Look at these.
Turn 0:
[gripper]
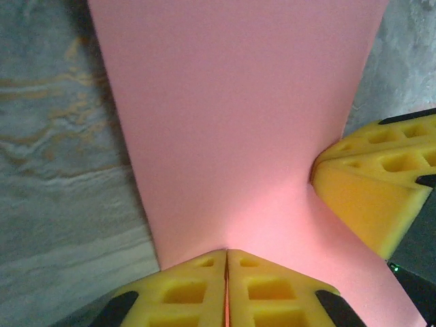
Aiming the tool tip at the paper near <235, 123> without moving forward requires 2 mm to the right and 50 mm up.
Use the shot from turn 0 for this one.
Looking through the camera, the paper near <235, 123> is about 73 mm away.
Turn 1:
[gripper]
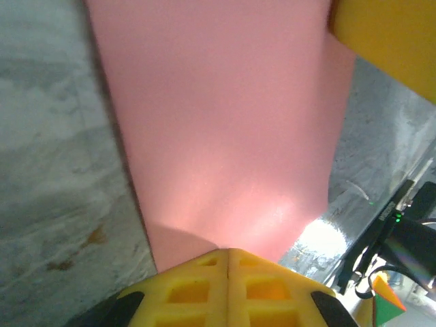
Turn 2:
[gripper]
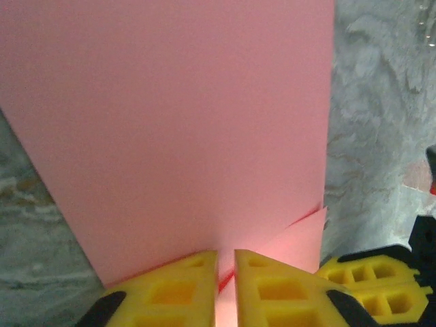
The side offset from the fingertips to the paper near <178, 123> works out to 13 mm to the left.
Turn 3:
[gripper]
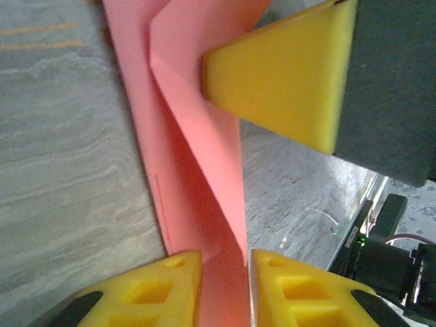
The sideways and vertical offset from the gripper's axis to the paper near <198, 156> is 9 mm to the left and 36 mm up.
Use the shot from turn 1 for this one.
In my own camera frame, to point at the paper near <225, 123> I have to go up.
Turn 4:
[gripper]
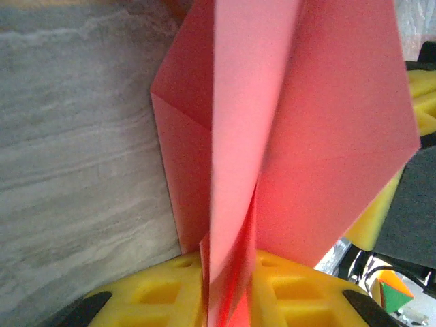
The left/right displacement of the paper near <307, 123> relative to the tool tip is 20 mm to the right.
